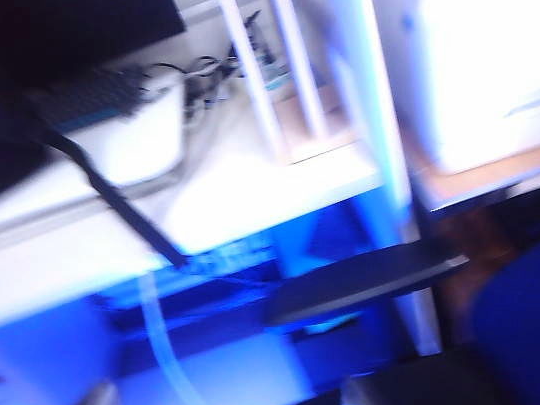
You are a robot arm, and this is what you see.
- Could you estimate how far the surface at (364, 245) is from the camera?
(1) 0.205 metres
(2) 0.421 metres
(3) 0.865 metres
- 3
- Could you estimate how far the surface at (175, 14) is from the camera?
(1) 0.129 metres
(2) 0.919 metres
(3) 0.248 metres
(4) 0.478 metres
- 2
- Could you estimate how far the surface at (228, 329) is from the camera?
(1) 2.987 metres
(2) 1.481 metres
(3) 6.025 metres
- 2
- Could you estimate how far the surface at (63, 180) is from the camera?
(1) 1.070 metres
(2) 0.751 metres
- 2
